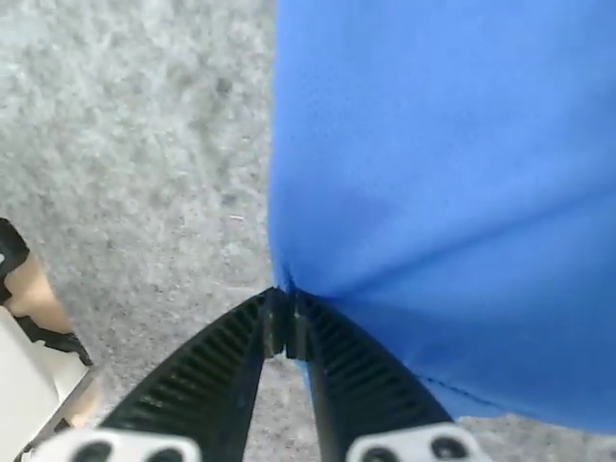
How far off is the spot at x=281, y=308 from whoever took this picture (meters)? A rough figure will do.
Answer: 0.13 m
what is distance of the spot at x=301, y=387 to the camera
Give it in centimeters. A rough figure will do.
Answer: 16 cm
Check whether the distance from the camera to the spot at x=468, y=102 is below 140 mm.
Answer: yep
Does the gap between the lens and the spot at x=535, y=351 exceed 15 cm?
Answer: nope
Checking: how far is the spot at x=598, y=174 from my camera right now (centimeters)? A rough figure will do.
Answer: 10 cm
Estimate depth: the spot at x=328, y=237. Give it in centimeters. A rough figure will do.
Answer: 12 cm
